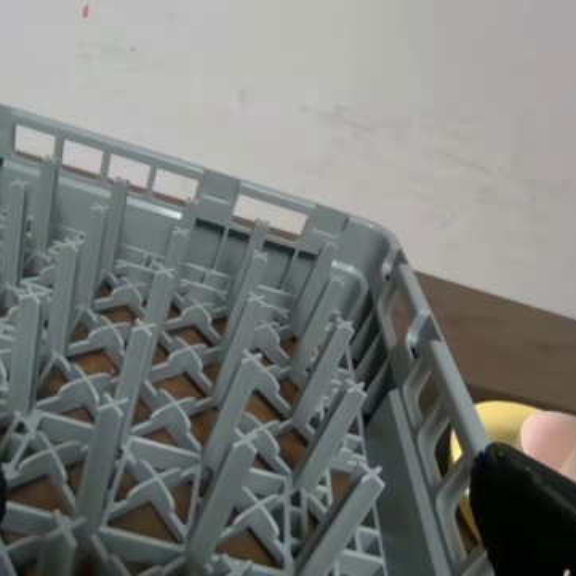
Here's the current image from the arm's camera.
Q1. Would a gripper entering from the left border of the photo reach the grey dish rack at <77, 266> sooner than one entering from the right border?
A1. Yes.

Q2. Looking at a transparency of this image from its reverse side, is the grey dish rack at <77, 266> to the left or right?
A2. Right.

